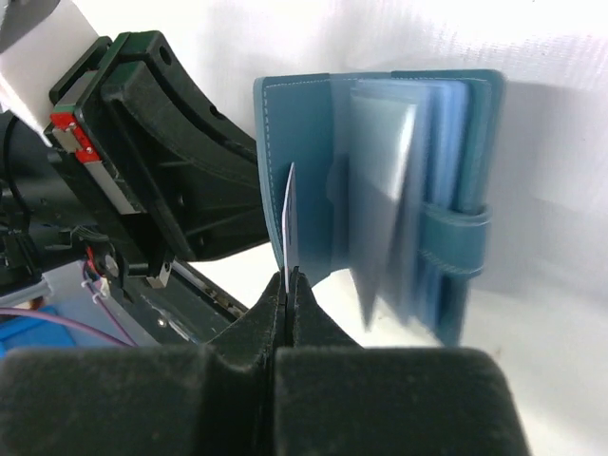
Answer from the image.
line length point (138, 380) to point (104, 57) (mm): 143
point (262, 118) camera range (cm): 13.1
